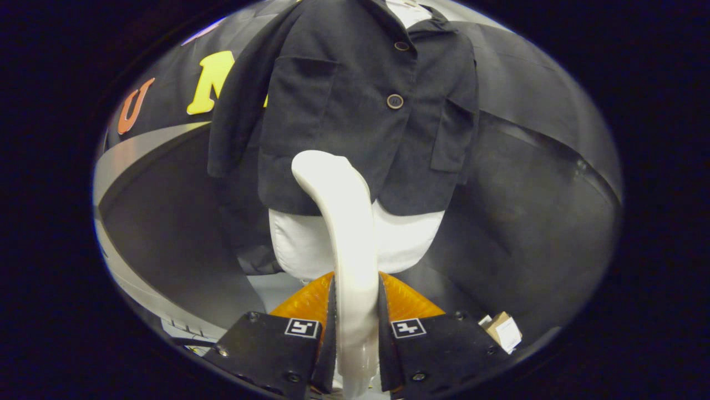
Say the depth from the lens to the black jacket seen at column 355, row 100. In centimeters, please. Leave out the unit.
17.1
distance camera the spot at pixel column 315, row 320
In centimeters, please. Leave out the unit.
6.4
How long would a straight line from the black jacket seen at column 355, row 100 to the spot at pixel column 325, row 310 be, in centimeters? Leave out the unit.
22.1
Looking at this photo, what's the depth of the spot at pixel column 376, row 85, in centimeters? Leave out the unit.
17.0
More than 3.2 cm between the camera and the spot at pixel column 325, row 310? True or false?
True
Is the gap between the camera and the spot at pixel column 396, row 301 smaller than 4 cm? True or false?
False
